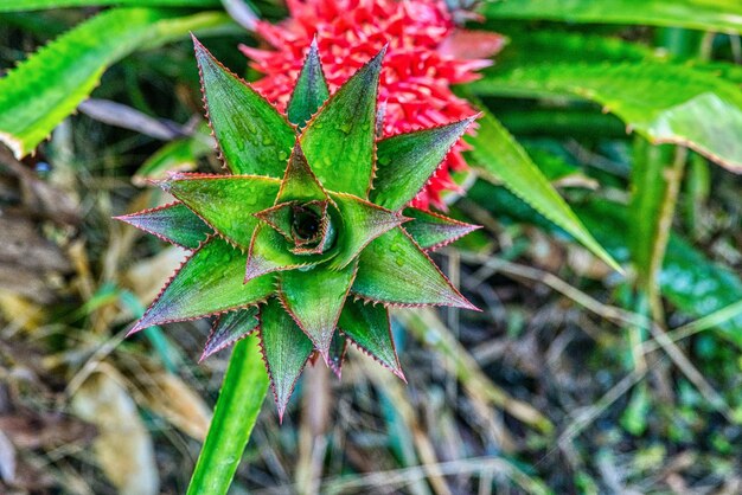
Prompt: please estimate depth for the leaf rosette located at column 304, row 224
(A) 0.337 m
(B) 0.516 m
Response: (A) 0.337 m

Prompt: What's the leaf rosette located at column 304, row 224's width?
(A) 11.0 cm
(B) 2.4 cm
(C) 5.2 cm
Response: (A) 11.0 cm

